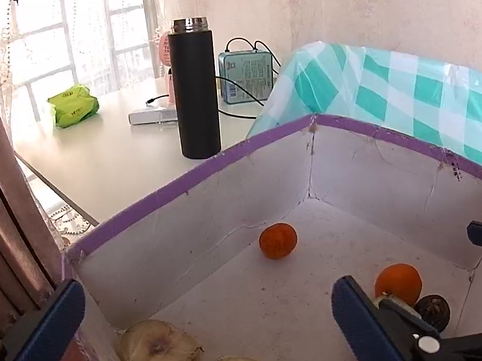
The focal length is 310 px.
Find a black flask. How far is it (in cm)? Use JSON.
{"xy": [192, 68], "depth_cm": 41.9}
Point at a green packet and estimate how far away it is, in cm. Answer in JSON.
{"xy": [72, 104], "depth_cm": 73.6}
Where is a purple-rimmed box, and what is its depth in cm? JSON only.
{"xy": [370, 197], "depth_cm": 33.3}
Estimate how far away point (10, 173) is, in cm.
52.9
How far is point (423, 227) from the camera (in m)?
0.288
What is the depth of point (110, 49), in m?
1.086
